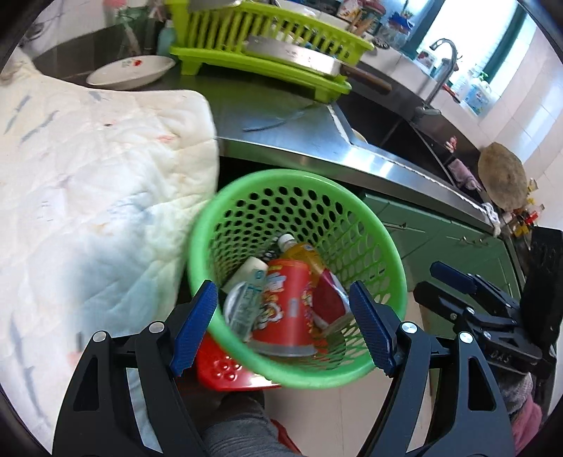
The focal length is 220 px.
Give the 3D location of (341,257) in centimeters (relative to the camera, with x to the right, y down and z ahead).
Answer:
(10.1, 5.1, 36.1)

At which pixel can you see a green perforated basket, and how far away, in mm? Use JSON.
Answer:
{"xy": [246, 211], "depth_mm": 296}

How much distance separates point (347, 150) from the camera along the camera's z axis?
1.084 ft

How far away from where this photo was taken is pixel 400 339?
0.225ft

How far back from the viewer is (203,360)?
33.1cm

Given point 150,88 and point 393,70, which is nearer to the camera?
point 150,88

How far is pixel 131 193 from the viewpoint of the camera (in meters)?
0.16

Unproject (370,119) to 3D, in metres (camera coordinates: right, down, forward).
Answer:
(0.331, -0.407, 0.705)

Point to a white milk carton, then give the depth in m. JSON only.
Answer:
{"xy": [246, 274], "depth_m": 0.337}

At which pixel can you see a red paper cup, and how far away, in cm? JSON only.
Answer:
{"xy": [289, 309], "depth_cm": 23.7}

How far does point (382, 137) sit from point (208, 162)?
773mm

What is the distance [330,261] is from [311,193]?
0.437ft

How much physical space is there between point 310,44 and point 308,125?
0.18 m

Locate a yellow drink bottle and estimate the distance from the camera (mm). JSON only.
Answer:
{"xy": [306, 255], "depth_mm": 328}

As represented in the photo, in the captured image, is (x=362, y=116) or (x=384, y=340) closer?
(x=384, y=340)

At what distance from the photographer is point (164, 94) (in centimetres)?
22.6

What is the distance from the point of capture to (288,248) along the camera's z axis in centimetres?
37.1

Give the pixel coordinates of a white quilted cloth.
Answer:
(88, 176)

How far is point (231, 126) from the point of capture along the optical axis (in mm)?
268

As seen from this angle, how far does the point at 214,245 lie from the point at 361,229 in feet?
0.70

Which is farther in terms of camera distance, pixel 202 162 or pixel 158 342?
pixel 202 162

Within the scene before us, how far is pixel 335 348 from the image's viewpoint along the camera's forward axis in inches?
10.19
